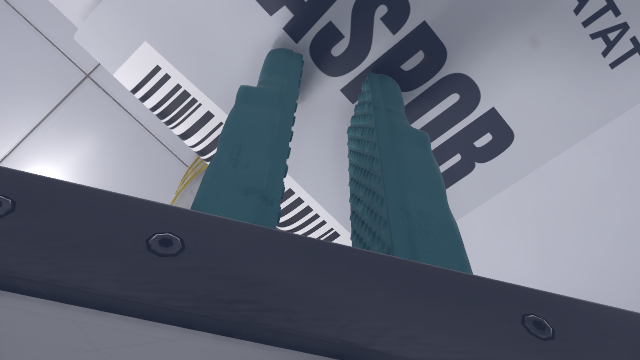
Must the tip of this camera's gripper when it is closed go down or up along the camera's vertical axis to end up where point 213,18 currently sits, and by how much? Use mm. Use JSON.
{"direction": "up", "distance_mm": 22}

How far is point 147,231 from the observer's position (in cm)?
7.0

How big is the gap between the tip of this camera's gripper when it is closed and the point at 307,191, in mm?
38

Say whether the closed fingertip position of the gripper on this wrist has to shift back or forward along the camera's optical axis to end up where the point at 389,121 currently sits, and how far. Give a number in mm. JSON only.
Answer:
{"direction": "back", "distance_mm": 37}

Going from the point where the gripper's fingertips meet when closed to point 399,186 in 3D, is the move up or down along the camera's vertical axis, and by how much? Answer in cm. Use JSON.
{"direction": "down", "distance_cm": 3.0}

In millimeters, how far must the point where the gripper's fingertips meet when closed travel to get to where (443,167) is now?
50

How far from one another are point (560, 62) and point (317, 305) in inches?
5.67

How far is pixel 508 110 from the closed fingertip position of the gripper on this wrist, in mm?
62

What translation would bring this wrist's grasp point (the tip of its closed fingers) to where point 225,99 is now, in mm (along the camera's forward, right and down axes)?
(2, -34, 1)

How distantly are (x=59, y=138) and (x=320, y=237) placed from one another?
104.0 centimetres

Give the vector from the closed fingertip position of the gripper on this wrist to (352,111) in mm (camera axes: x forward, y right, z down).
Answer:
(4, 9, 5)

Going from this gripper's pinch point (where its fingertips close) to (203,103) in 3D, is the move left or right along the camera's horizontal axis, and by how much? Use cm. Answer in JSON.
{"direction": "left", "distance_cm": 4.1}

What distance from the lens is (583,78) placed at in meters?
0.179

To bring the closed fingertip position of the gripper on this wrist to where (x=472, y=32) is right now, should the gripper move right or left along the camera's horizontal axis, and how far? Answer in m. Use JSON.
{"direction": "right", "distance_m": 0.046}

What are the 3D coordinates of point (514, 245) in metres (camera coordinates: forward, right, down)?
(0.215, 0.076, 0.026)

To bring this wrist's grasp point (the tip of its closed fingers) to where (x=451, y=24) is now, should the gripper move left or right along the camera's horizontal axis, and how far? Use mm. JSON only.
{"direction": "right", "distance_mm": 39}

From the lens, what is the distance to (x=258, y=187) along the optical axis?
103 millimetres

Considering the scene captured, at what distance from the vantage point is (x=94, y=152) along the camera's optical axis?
3.671 ft

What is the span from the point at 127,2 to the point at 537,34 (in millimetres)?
127

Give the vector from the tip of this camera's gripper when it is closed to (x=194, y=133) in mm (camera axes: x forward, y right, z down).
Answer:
(8, -46, 12)
